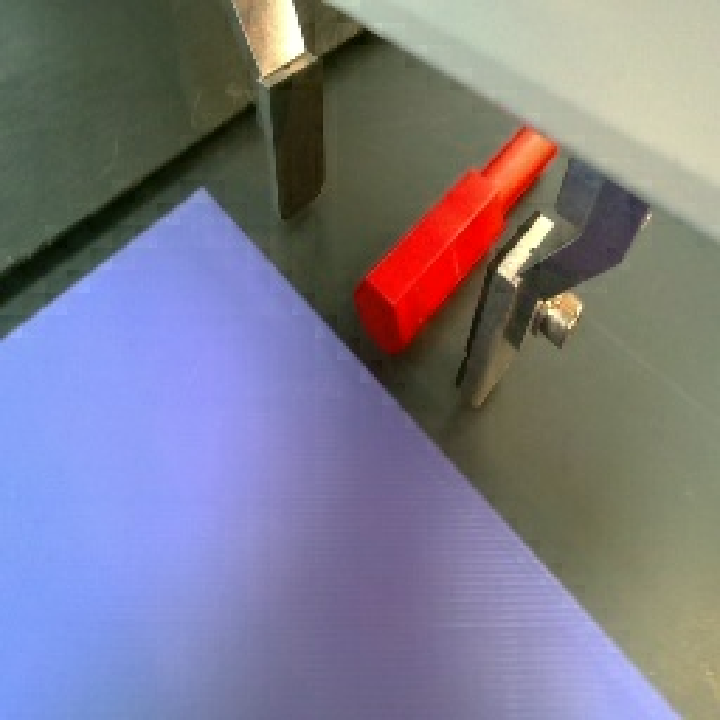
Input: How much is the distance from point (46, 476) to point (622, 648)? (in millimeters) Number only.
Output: 128
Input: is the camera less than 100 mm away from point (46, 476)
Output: Yes.
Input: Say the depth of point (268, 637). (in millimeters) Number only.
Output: 59
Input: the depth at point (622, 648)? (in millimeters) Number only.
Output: 107
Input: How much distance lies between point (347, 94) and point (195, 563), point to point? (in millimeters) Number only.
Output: 188
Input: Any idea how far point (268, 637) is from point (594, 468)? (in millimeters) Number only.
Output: 107
